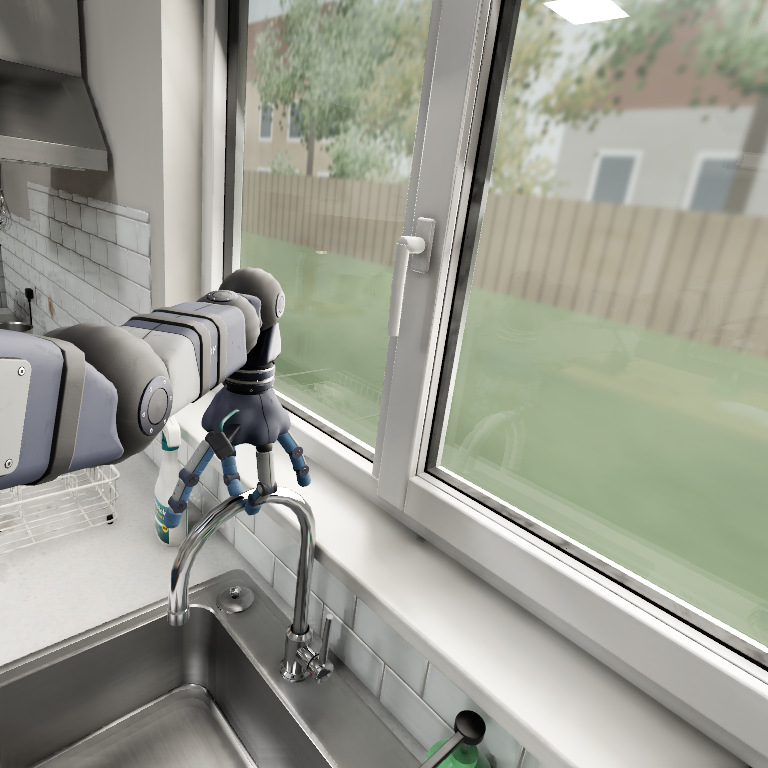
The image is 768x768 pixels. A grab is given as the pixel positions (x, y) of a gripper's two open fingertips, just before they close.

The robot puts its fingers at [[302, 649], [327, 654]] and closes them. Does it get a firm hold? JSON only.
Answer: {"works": false, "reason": "misses"}

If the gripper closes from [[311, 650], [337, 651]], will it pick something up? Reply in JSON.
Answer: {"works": false, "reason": "misses"}

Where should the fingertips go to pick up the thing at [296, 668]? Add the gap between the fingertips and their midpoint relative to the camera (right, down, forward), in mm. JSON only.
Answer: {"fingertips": [[304, 605], [333, 638]], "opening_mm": 78, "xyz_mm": [-98, 354, 782]}

